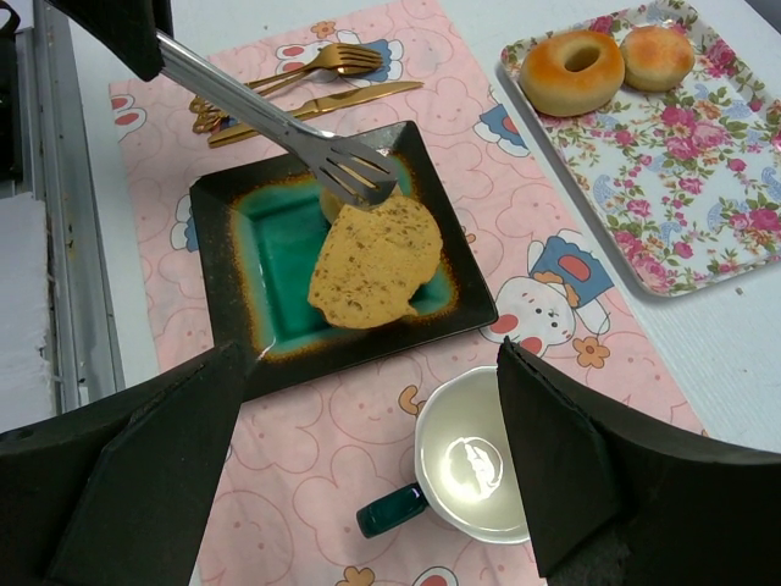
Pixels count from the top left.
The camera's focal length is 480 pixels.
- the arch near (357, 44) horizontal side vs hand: not in the image
- white cup pixel: (476, 458)
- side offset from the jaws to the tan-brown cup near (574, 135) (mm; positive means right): not in view
- the flowered tray near (683, 183) approach depth from the gripper tips (mm): 260
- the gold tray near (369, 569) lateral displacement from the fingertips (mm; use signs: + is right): gold tray not found
- dark square plate (x, y): (210, 269)
